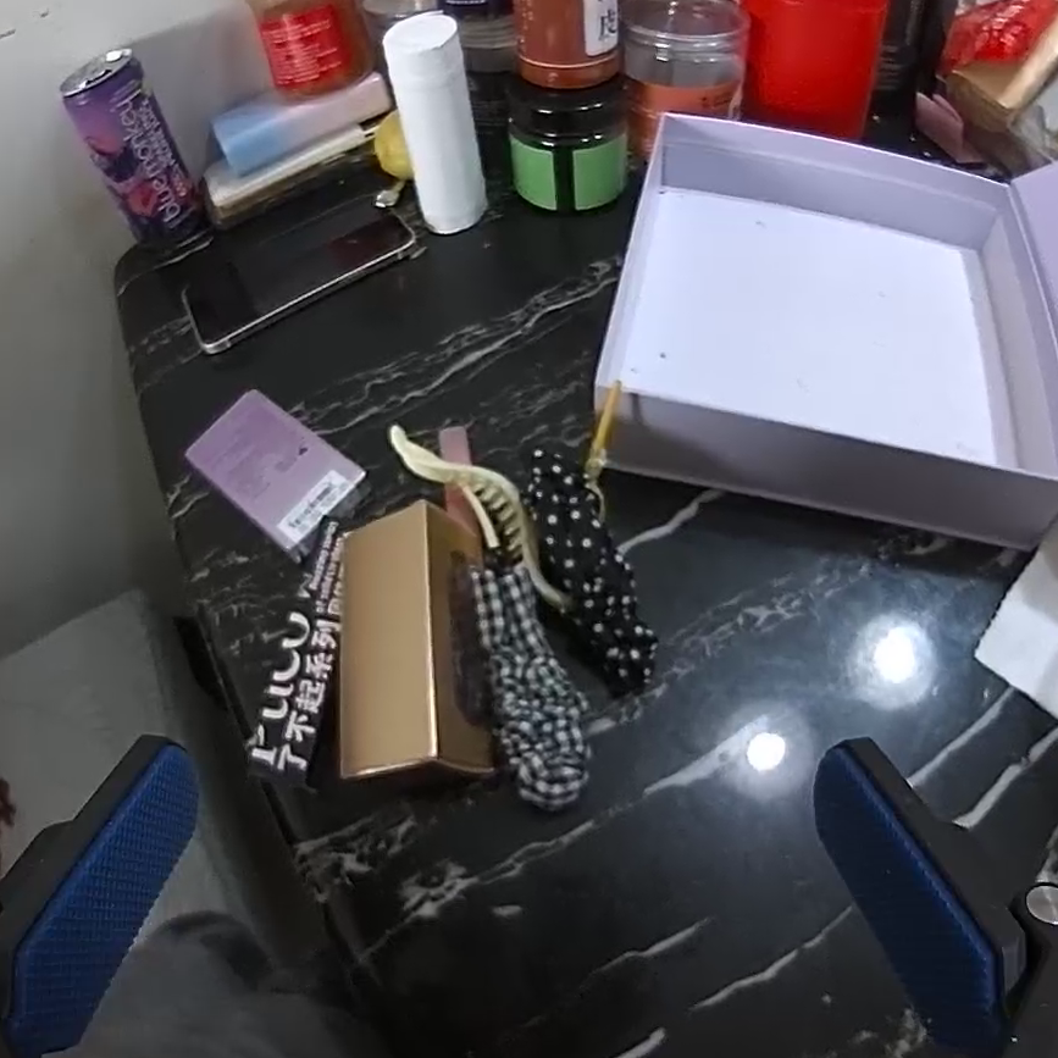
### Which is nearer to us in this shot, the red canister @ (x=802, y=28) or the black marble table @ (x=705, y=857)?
black marble table

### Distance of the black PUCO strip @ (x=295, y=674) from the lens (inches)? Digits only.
11.4

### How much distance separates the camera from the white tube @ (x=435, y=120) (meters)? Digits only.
0.367

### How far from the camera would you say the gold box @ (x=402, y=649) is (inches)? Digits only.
10.3

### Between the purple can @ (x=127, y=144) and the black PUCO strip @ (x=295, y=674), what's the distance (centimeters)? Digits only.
35.3

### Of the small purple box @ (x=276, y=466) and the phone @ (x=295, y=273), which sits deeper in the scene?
phone

